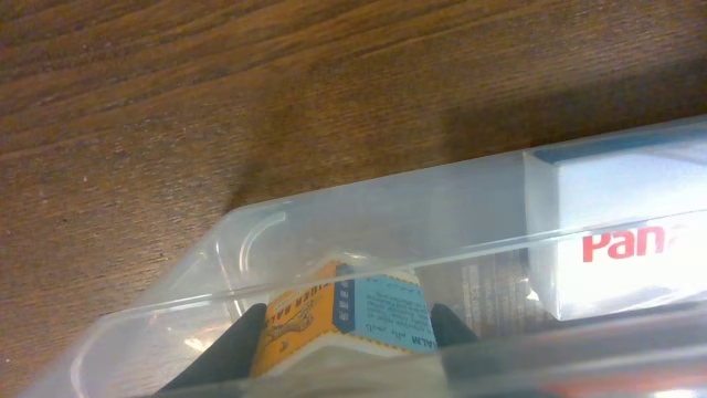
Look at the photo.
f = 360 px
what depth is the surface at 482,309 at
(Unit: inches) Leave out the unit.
6
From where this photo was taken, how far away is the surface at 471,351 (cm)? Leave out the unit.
7
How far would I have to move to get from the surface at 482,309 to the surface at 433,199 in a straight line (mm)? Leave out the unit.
52
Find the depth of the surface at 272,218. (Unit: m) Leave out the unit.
0.13
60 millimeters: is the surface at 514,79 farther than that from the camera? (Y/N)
Y
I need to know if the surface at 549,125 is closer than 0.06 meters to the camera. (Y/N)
N
